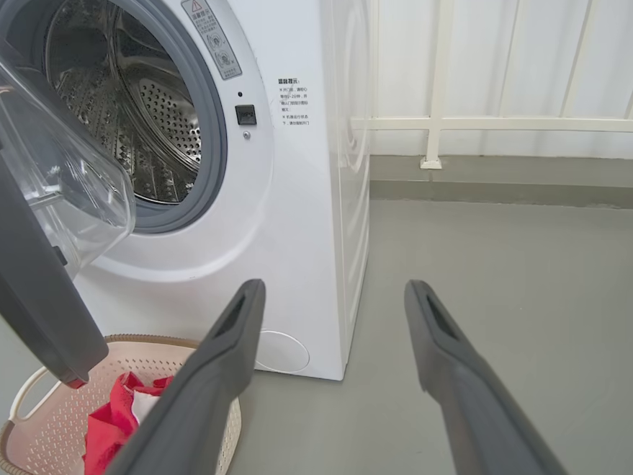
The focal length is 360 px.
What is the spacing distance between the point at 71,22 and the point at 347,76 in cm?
41.2

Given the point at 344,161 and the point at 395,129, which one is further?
the point at 395,129

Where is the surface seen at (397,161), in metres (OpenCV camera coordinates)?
(0.264, -0.250, 1.164)

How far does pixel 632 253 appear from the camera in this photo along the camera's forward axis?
78.2 centimetres

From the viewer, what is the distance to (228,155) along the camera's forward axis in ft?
1.329

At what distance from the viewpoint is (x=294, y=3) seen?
0.975 ft

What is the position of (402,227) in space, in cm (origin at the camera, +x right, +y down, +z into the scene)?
(23.5, -2.7, 98.1)

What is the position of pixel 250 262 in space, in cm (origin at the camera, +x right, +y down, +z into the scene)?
(-8.7, 3.2, 46.0)

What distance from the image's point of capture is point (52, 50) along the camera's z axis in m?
0.450

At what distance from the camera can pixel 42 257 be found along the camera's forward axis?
0.205 m

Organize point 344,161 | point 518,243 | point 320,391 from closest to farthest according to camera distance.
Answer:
1. point 344,161
2. point 320,391
3. point 518,243

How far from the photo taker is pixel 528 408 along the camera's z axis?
1.625 feet

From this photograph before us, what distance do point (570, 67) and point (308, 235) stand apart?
3.286 ft

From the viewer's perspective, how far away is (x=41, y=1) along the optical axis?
36.6cm

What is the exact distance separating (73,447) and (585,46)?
4.574ft

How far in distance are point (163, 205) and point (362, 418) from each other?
1.372 ft

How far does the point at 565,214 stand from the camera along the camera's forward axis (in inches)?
37.71

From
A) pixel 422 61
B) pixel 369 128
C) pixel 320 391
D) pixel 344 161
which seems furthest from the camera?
pixel 422 61

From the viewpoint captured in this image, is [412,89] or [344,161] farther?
[412,89]

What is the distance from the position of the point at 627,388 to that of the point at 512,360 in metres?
0.158

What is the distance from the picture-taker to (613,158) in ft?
3.515

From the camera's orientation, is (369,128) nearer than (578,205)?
Yes

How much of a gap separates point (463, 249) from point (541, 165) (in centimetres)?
47.8
